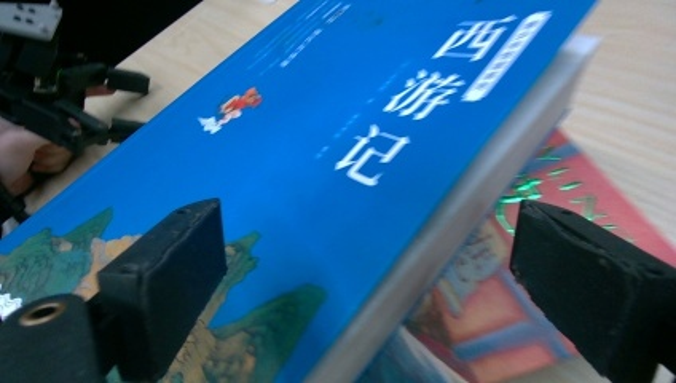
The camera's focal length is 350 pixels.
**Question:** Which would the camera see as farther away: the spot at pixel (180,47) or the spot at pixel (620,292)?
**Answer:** spot at pixel (180,47)

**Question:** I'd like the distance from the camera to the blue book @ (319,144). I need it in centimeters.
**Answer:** 16.2

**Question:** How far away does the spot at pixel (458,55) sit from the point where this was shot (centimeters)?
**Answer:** 16.5

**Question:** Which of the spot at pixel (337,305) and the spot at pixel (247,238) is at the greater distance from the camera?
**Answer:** spot at pixel (247,238)

